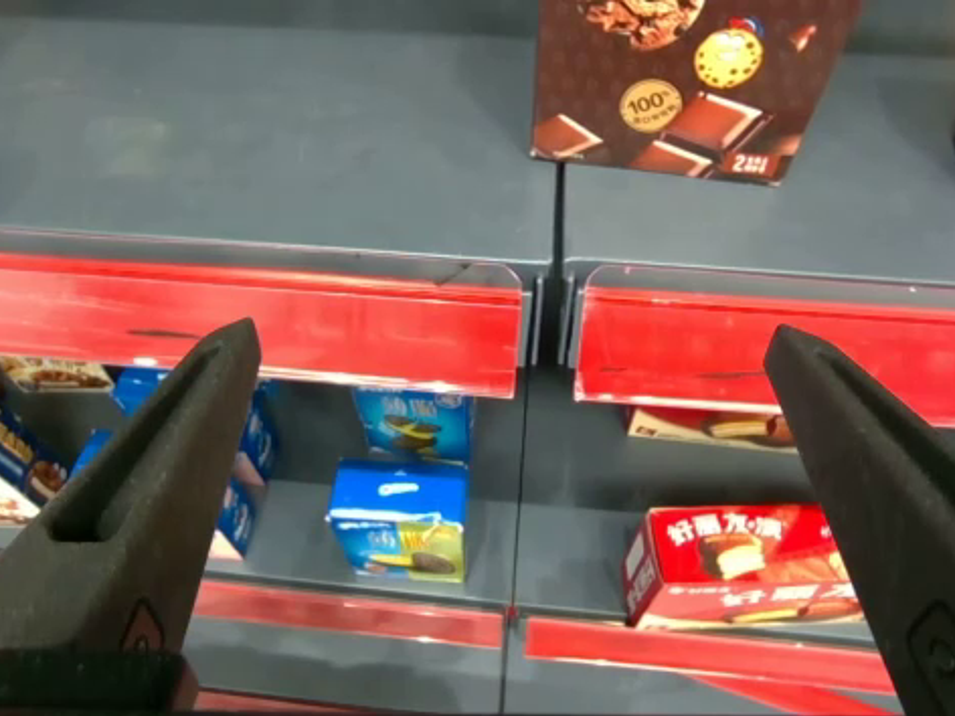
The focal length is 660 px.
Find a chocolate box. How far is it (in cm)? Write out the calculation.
Position in the image: (697, 81)
Edge pixels: (535, 92), (824, 92)
Span in pixels = 824 - 535 = 289 px
Actual span ≈ 9.1 cm
Distance from the camera = focal length * actual span / span in pixels = 660 * 9.1 / 289 = 20.8 cm
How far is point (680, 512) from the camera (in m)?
0.478
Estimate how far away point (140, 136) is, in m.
0.266
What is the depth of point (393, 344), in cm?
23.4
